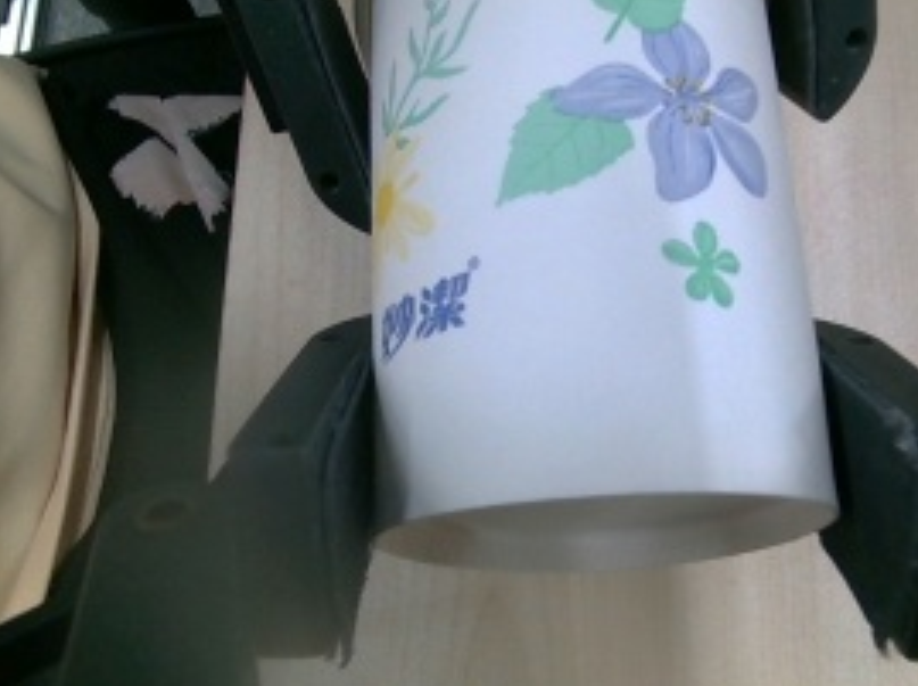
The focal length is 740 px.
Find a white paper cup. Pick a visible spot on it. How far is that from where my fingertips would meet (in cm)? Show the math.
Where the fingertips would meet: pixel (579, 366), depth ≈ 11.2 cm
White paper cup: pixel (605, 438), depth ≈ 6.0 cm
Forward = object depth - fingertip depth = 6.0 - 11.2 = -5.2 cm
Right of the fingertips ≈ -0.2 cm
Down from the fingertips ≈ 0.3 cm
Distance = √(forward² + right² + down²) = √((-5.2)² + (-0.2)² + 0.3²) = 5.2 cm
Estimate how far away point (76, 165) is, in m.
0.287
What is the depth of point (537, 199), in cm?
6.6
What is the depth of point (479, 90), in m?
0.071
